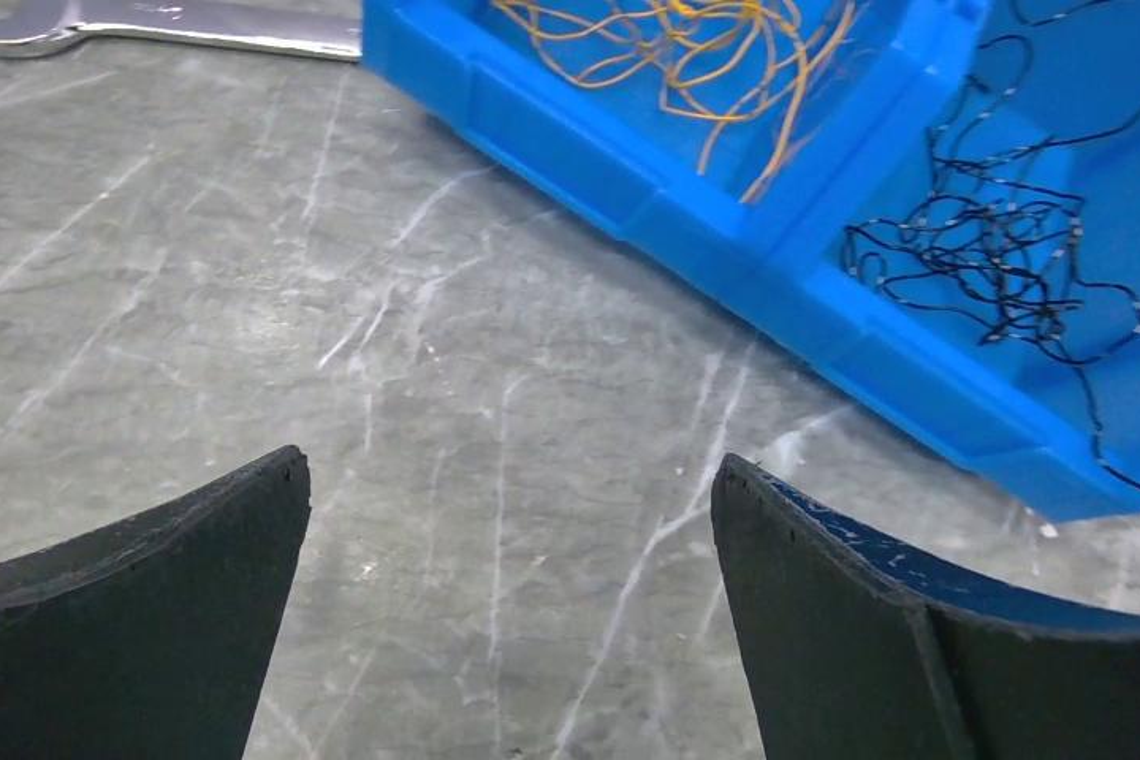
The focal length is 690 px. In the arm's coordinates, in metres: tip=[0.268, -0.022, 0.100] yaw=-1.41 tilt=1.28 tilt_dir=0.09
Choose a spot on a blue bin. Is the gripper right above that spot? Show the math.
Blue bin: pixel (980, 399)
Where the gripper would land: (458, 532)
Error right in the picture: about 0.163 m
Error up in the picture: about 0.042 m
Picture right, in the arm's axes = (cos(yaw), sin(yaw)) = (cos(-1.41), sin(-1.41)) = (0.160, -0.987)
Picture up, in the arm's axes = (-sin(yaw), cos(yaw)) = (0.987, 0.160)
Move = error right * picture right + error up * picture up = 0.163 * (0.160, -0.987) + 0.042 * (0.987, 0.160) = (0.068, -0.154) m
Target = tip + move = (0.268, -0.022) + (0.068, -0.154) = (0.336, -0.176) m
Distance to move = sqrt(0.068^2 + (-0.154)^2) = 0.168 m
Lined up (within 0.02 m)? 0.168 >= 0.02, so no
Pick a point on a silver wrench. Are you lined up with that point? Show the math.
Silver wrench: pixel (29, 43)
Where the gripper would land: (458, 532)
Error right in the picture: about -0.169 m
Error up in the picture: about 0.166 m
Picture right, in the arm's axes = (cos(yaw), sin(yaw)) = (cos(-1.41), sin(-1.41)) = (0.160, -0.987)
Picture up, in the arm's axes = (-sin(yaw), cos(yaw)) = (0.987, 0.160)
Move = error right * picture right + error up * picture up = -0.169 * (0.160, -0.987) + 0.166 * (0.987, 0.160) = (0.137, 0.193) m
Target = tip + move = (0.268, -0.022) + (0.137, 0.193) = (0.405, 0.171) m
Distance to move = sqrt(0.137^2 + 0.193^2) = 0.237 m
Lined up (within 0.02 m)? 0.237 >= 0.02, so no
